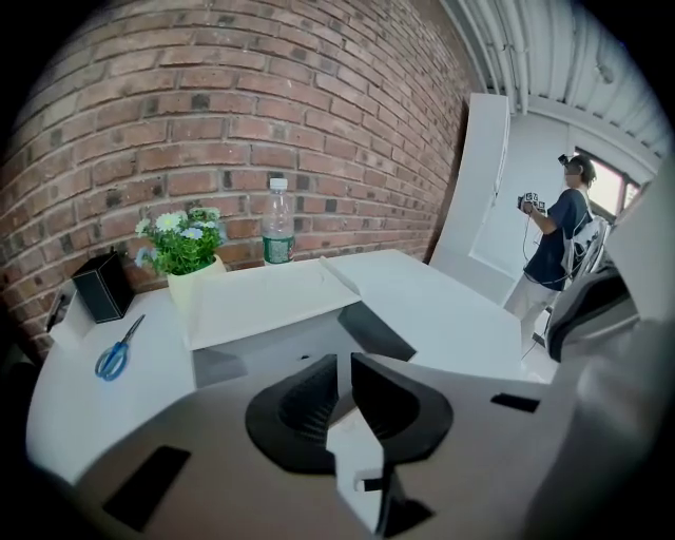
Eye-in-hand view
How much further away from here is the point at (383, 354) than the point at (208, 316)?
A. 3.9 inches
B. 1.5 inches
C. 2.4 inches
D. 6.3 inches

C. 2.4 inches

is the camera less than 5.5 inches away from the point at (267, 371)
A. Yes
B. No

B. No

How distant is the point at (297, 300) from the point at (267, 371)?
A. 4.2 inches
B. 2.3 inches
C. 7.7 inches

A. 4.2 inches

Guess how far the point at (297, 300) is from the lens.
A. 2.4 inches
B. 4.6 inches
C. 8.7 inches

C. 8.7 inches

distance from camera to the point at (423, 233)?
A. 38.8 inches
B. 19.2 inches

A. 38.8 inches

